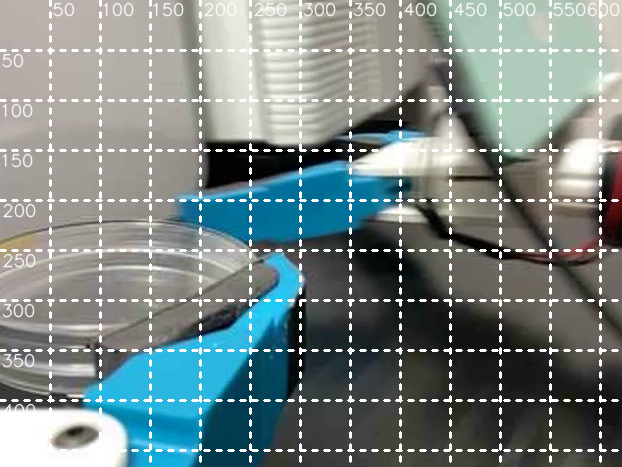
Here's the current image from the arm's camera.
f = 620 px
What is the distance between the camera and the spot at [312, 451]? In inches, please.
9.9 in.

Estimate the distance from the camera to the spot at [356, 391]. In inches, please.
11.2 in.

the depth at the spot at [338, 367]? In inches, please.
11.7 in.

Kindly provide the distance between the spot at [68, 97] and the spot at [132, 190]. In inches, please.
3.3 in.

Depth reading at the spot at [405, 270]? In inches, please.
15.1 in.

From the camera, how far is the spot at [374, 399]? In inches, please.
11.0 in.

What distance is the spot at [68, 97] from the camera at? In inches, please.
15.1 in.

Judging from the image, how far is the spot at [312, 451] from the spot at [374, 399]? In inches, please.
1.6 in.

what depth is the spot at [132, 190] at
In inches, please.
17.5 in.

